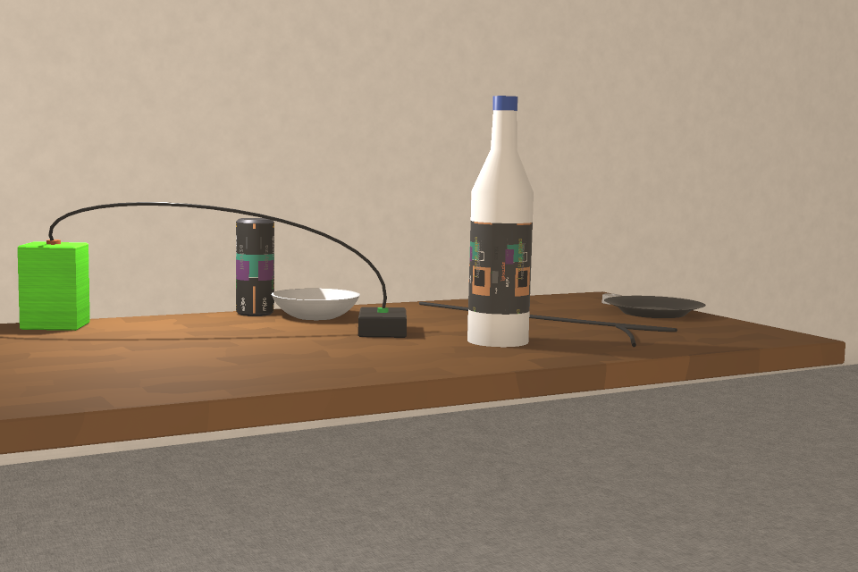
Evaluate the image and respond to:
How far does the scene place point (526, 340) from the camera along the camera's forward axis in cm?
130.4

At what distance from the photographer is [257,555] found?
2.720 metres

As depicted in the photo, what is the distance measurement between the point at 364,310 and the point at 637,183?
339.5cm

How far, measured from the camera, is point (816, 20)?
5005 mm

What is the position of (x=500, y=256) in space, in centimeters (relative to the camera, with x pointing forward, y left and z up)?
(126.9, -8.5, 3.5)

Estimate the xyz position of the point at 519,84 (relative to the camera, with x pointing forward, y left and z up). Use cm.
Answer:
(422.8, -36.2, 80.5)

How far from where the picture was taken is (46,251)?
1.315m

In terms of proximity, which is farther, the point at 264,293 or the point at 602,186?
the point at 602,186

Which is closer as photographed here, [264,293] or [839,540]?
[264,293]

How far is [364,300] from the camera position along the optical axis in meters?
4.002

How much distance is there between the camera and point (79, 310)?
1.335 m

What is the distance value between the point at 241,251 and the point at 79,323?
23.9 cm

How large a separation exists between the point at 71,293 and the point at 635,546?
194.6 cm

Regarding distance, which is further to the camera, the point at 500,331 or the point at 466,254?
the point at 466,254

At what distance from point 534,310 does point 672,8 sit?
334.7 cm

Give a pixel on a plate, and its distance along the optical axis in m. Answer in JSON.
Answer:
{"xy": [654, 304], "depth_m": 1.627}

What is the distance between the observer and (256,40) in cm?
367.3

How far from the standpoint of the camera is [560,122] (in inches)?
171.24
